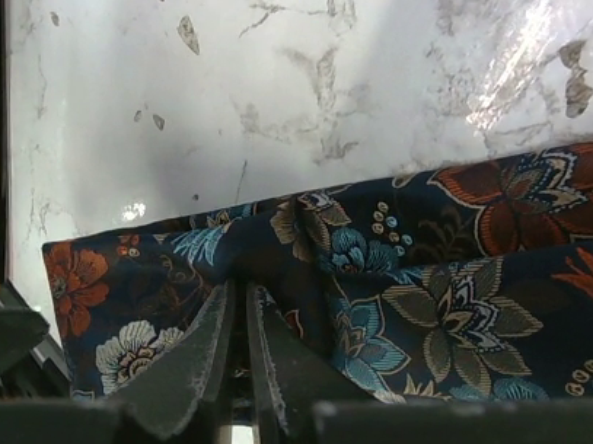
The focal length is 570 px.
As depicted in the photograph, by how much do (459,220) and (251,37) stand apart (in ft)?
0.23

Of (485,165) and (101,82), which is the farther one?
(101,82)

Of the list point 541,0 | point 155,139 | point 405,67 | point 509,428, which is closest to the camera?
point 509,428

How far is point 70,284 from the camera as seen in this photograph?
164 millimetres

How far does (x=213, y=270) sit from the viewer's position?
0.14m

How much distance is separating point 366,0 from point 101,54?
10.7 centimetres

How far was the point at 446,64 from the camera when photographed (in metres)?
0.12

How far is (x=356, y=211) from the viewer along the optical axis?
0.14 meters

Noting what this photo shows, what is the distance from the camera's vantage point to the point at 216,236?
144 mm

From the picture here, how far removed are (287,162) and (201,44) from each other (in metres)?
0.04

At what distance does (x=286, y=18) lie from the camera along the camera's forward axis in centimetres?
13.8

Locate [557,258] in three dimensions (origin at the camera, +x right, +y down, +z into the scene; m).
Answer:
(0.045, 0.006, 0.102)

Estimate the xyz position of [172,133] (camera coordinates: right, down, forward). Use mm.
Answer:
(-40, -29, 181)

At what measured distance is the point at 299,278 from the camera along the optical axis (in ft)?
0.47

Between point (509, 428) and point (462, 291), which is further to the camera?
point (462, 291)

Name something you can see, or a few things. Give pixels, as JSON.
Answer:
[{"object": "tie", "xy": [443, 252]}]

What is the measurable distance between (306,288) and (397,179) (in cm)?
3.5

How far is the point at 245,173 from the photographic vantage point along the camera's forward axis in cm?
16.6
